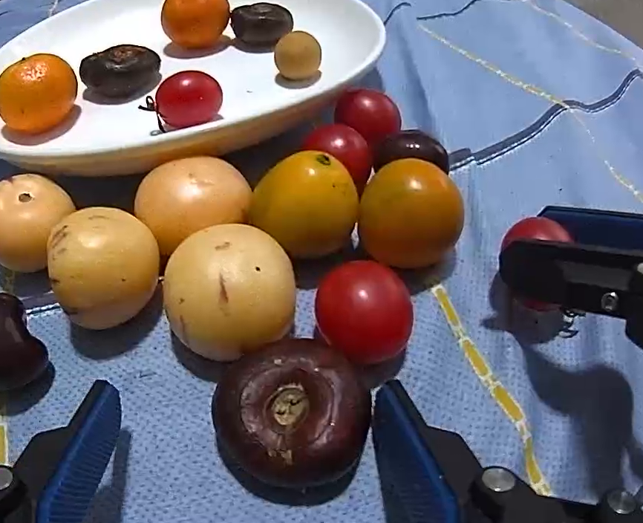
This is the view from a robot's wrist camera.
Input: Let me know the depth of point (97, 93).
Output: 9.3 inches.
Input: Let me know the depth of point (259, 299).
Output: 4.9 inches.
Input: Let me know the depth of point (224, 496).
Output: 4.4 inches.
